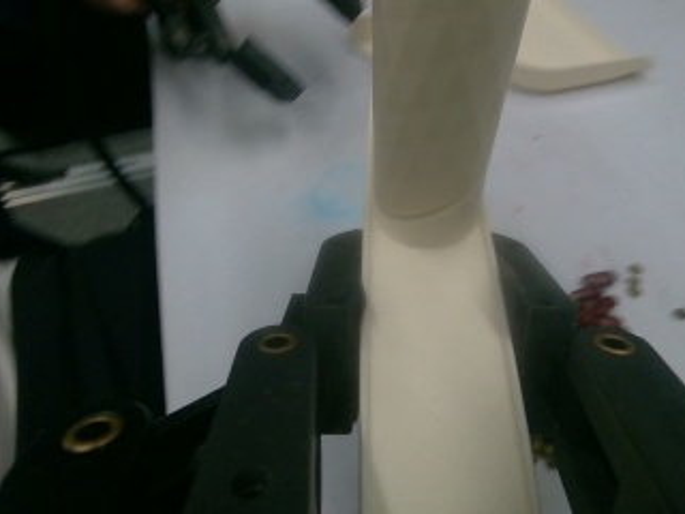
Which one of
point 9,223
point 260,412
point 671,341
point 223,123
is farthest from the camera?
point 9,223

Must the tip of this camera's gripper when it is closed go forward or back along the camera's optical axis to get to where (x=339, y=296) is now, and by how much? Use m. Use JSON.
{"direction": "back", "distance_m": 0.028}

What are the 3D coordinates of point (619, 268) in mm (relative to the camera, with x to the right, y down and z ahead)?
(133, 6, 212)

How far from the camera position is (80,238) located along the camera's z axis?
1.062 meters

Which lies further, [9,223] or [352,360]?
[9,223]

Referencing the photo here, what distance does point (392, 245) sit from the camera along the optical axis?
0.096m

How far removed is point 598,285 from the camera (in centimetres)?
20.6

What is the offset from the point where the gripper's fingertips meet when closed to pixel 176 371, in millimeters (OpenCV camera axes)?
(-87, 41, 89)

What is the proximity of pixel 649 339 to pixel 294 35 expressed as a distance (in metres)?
0.318

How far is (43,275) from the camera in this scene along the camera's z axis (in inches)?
11.74

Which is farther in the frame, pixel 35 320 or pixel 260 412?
pixel 35 320

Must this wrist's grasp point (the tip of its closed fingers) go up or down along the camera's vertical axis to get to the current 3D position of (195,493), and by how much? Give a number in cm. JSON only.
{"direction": "down", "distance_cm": 1.8}

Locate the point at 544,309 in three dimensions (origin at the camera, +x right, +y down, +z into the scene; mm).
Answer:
(34, 9, 75)

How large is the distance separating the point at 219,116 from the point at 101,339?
151 millimetres

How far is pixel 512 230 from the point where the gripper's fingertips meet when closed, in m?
0.139

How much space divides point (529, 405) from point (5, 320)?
11.42 inches

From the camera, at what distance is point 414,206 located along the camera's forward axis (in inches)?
3.72

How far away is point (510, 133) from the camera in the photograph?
276 millimetres

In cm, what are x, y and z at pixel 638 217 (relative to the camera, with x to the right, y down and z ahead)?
(15.5, -2.1, 23.0)

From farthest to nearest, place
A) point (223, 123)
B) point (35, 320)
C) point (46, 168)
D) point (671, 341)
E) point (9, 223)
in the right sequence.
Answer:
point (46, 168), point (9, 223), point (223, 123), point (35, 320), point (671, 341)

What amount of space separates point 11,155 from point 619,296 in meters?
1.423

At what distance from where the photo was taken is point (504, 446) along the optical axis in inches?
2.75

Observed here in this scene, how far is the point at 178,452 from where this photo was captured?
6.7 centimetres

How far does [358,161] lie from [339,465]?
0.542ft

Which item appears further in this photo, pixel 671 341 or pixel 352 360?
pixel 671 341

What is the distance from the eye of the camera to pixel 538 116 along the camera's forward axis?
0.285m

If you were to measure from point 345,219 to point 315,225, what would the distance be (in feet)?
0.052
